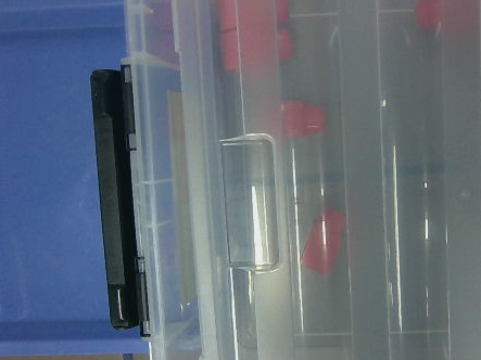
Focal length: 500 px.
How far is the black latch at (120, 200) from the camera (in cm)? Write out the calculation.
True span ≈ 16.9 cm
Opposite edges: (110, 69), (130, 327)
Apparent span = √((130 − 110)² + (327 − 69)²) = 259 px
Depth = focal length × true span / apparent span = 500 × 16.9 / 259 = 32.6 cm
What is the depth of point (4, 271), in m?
0.491
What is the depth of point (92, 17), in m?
0.451
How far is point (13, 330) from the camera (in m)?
0.490
